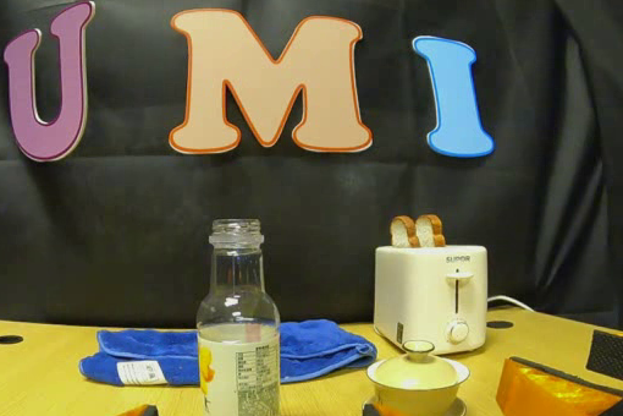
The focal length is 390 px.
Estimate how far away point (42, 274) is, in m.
0.666
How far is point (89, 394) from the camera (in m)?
0.371
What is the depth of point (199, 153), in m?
0.657
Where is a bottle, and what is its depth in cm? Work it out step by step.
Position in the image: (237, 316)
Edge pixels: (198, 337), (279, 335)
Span in pixels = sqrt((279 - 198)^2 + (337 - 335)^2) = 81 px
Physical span: about 5.5 cm
Depth = focal length * physical span / span in pixels = 390 * 5.5 / 81 = 26.5 cm
